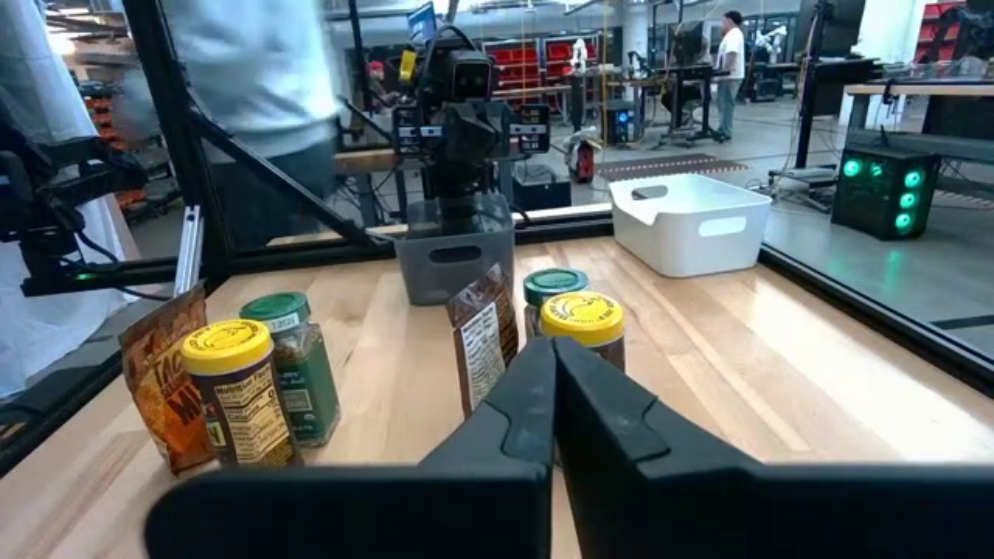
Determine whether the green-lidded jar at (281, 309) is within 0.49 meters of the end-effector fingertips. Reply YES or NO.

YES.

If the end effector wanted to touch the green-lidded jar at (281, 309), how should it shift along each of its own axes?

Left by 0.152 meters, down by 0.078 meters and forward by 0.209 meters.

